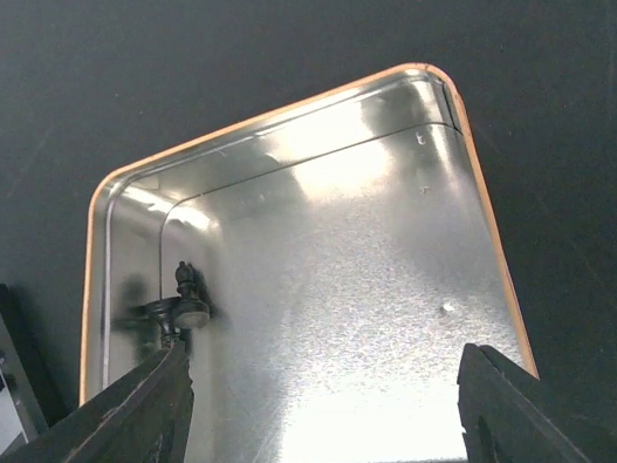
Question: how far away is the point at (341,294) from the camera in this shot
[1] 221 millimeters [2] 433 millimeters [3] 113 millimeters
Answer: [1] 221 millimeters

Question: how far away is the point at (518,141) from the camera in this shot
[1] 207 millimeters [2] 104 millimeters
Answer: [1] 207 millimeters

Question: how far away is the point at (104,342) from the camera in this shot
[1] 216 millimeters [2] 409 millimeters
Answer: [1] 216 millimeters

